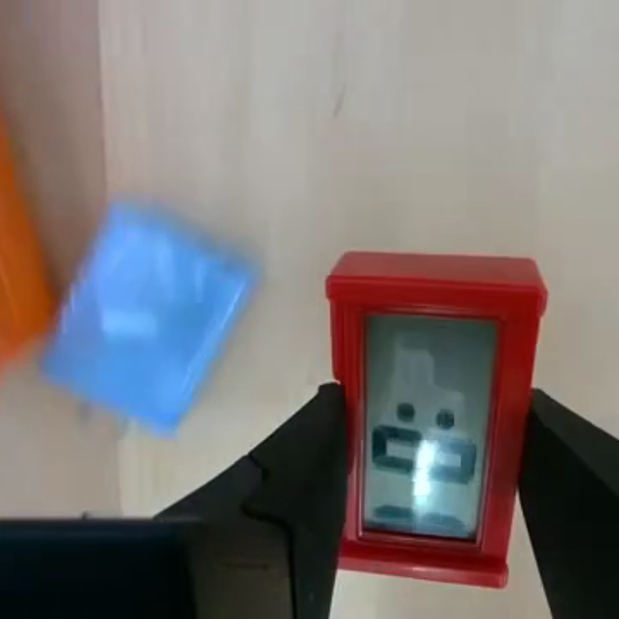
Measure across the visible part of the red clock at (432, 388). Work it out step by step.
Real size ≈ 6.2 cm
Edge pixels: (424, 577), (438, 255)
Size in pixels = √((438 − 424)² + (577 − 255)²) = 322 px
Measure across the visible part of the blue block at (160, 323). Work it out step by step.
Real size ≈ 4.5 cm
Edge pixels: (75, 282), (219, 352)
Size in pixels = √((219 − 75)² + (352 − 282)²) = 160 px
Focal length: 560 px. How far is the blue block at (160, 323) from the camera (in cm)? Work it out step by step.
Distance from the camera = focal length × real size / size in pixels = 560 × 4.5 / 160 = 15.8 cm
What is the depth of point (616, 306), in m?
0.191
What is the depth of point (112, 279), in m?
0.158
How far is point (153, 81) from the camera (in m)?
0.174
